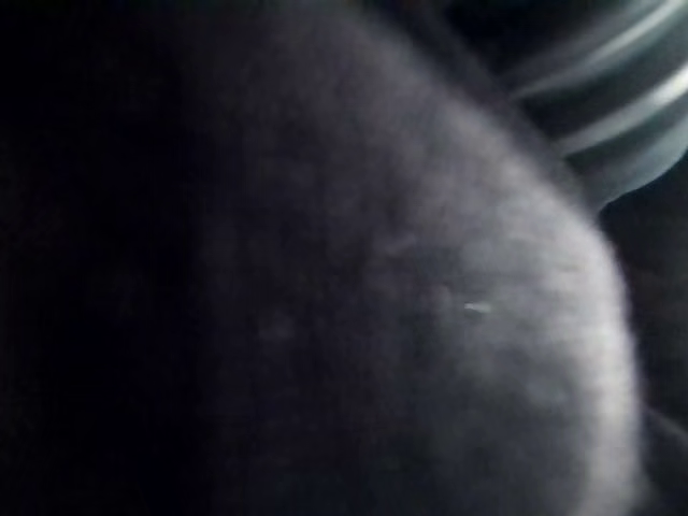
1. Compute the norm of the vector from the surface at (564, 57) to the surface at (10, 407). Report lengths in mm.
Around 130 mm, point to point.
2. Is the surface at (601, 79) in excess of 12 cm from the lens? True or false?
False
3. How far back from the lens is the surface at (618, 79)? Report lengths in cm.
The depth is 8.2 cm.
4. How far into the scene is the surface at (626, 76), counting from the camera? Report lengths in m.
I'd estimate 0.084 m.
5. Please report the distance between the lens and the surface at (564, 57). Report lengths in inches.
3.0 in or so.
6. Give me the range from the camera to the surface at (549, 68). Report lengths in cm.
The camera is 7.7 cm from the surface at (549, 68).
